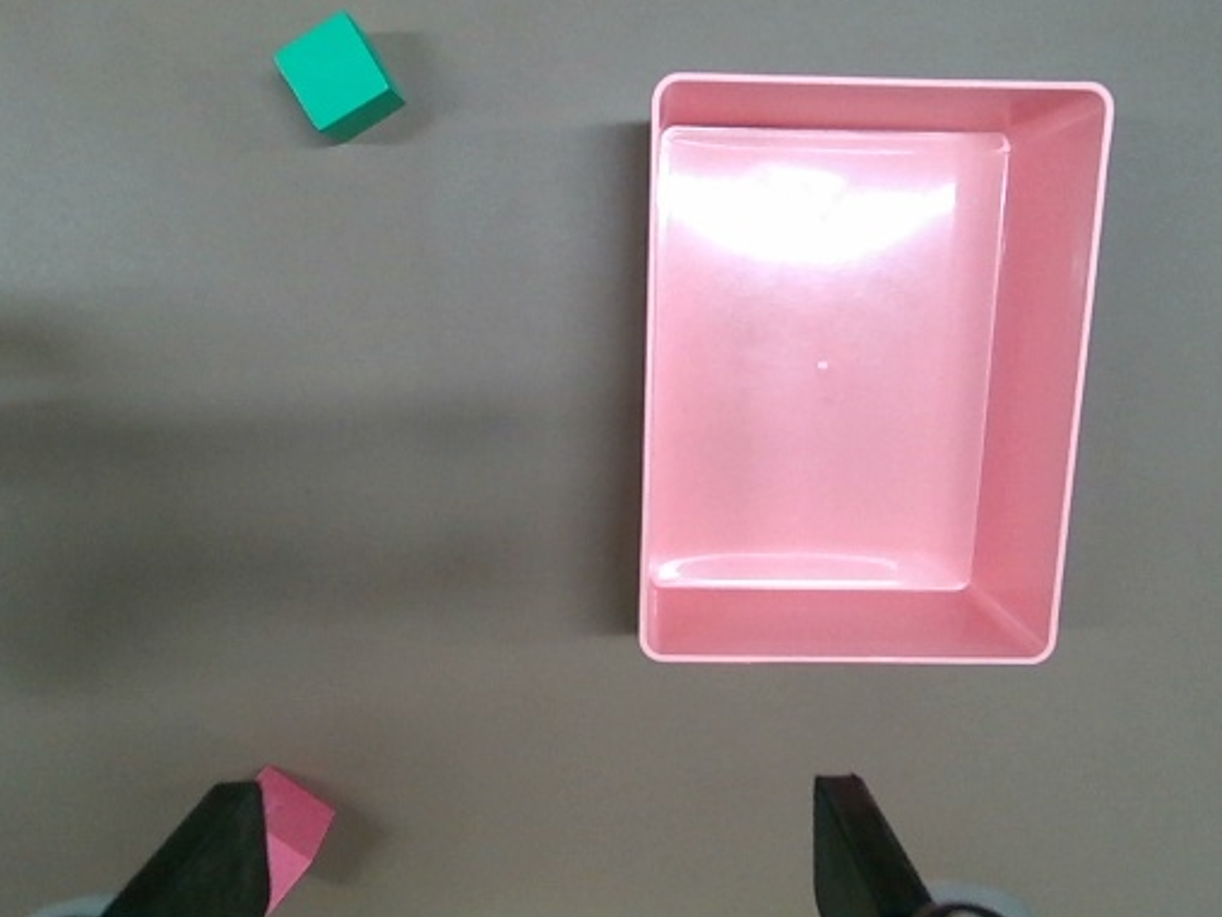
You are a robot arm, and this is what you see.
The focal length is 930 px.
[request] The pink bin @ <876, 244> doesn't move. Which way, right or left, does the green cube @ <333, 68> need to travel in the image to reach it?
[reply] Right
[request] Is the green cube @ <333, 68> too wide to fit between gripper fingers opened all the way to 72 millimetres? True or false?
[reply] False
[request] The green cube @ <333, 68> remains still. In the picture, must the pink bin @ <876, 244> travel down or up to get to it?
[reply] Up
